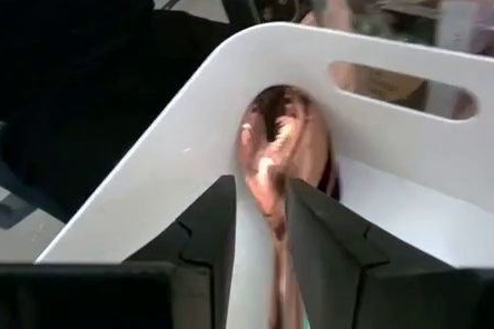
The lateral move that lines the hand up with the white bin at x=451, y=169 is 3.3 in right.
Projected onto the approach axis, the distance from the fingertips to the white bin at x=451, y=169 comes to 1.7 in.
